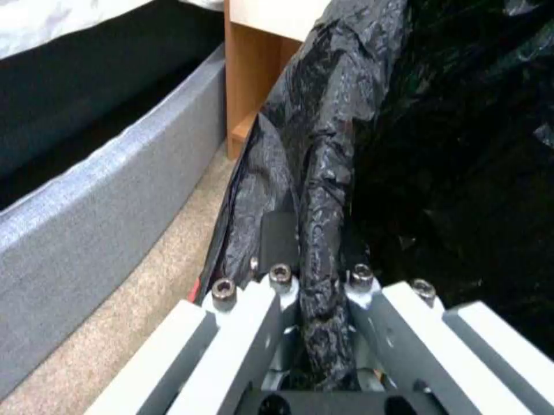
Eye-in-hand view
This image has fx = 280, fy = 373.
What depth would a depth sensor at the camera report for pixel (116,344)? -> 442 mm
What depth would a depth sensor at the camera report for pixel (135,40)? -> 464 mm
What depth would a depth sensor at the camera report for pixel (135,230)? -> 504 mm
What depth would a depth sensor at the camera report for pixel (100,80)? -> 421 mm
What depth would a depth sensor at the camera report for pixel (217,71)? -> 658 mm
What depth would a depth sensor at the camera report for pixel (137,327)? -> 463 mm
